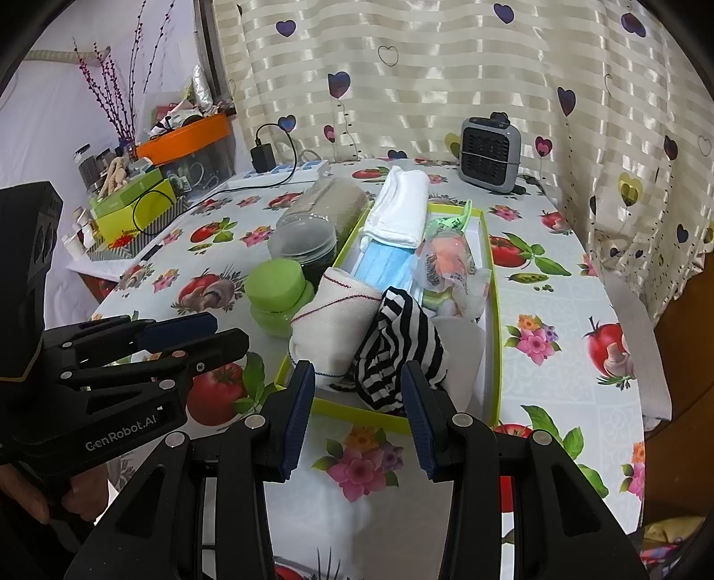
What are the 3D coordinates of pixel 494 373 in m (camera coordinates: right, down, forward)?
(0.103, 0.055, 0.179)

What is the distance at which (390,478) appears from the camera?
0.153 meters

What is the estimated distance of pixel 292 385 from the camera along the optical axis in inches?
3.93

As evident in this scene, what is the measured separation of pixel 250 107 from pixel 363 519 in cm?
84.4

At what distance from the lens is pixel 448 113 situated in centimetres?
47.8

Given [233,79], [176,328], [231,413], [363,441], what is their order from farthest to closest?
[233,79]
[231,413]
[363,441]
[176,328]

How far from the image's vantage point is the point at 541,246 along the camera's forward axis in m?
0.307

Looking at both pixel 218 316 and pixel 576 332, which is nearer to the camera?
pixel 576 332

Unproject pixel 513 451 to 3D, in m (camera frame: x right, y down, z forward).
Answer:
(0.049, 0.047, 0.066)

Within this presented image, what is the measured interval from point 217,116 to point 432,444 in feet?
2.735

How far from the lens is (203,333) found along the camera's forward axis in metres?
0.167

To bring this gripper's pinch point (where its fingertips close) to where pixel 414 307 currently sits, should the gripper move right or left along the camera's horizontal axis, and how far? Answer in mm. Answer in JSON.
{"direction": "right", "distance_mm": 33}

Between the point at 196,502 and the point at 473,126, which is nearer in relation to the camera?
the point at 196,502

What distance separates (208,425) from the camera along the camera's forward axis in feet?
0.627

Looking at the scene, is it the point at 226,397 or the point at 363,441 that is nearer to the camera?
the point at 363,441

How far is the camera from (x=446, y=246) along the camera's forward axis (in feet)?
0.675

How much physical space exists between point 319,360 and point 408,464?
0.094 meters

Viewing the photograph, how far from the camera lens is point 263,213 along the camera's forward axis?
1.521 feet

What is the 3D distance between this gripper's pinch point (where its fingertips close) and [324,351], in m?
0.051

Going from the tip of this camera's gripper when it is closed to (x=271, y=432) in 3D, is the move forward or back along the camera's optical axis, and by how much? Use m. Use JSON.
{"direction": "back", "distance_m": 0.054}

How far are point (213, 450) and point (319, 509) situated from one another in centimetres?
12.1

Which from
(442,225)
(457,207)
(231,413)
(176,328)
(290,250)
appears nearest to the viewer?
(176,328)

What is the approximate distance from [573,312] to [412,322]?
0.211 m

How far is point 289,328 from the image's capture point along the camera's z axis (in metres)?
0.228

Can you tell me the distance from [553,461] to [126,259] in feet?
2.393

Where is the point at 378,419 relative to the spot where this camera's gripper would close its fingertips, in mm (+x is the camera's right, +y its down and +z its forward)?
(15, 45, 44)

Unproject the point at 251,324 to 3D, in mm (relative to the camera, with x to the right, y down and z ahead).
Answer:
(-108, 26, 271)
